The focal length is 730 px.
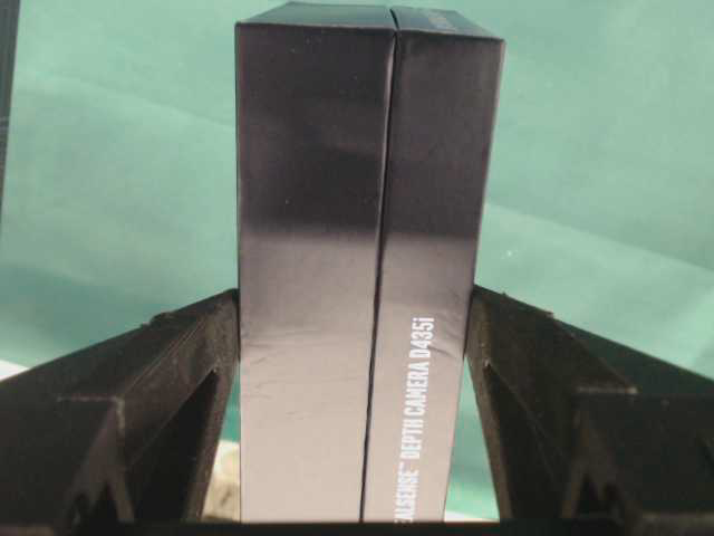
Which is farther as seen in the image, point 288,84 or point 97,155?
point 97,155

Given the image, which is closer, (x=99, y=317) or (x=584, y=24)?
(x=584, y=24)

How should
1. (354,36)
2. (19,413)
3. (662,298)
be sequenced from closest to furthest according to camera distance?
(19,413)
(354,36)
(662,298)

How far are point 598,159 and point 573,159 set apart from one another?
0.050 ft

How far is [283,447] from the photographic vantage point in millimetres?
168

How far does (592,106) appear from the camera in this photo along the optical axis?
1.483 feet

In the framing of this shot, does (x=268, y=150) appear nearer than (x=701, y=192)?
Yes

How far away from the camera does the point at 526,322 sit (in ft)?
0.408

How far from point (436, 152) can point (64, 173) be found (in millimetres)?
427

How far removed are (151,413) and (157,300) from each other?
44.1cm

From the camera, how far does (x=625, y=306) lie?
49.2 centimetres

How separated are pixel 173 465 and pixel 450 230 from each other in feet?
0.227

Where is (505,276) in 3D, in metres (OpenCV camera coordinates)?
(0.105, -0.001, 0.496)

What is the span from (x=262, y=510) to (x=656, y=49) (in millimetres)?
385

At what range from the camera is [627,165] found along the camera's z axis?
461mm

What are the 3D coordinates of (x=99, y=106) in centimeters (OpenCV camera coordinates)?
(-16.9, -11.4, 48.6)

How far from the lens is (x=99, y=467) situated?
8.6 centimetres

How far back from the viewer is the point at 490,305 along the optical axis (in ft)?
0.447

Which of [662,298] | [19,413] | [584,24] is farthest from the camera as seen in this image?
[662,298]

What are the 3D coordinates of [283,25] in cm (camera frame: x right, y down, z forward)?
(-1.2, -4.5, 12.8)

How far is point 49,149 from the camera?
0.500 meters

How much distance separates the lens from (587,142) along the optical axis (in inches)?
18.10

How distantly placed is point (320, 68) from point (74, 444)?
8.0cm
